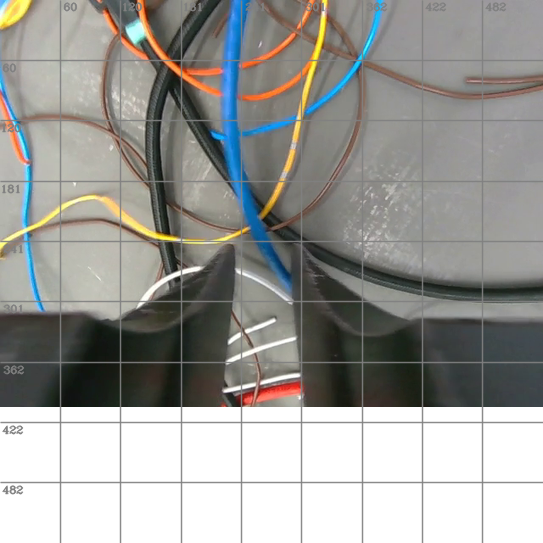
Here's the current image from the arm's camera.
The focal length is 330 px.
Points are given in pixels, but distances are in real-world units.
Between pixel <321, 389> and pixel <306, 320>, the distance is 19 mm.
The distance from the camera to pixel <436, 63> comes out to 124 mm.
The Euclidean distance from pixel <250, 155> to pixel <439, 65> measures 81 mm.
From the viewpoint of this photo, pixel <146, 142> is 138 mm away.
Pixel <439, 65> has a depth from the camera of 124 mm.
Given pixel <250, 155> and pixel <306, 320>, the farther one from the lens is pixel <250, 155>.
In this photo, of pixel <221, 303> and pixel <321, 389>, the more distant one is pixel <221, 303>.
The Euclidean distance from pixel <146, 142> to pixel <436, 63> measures 118 mm.
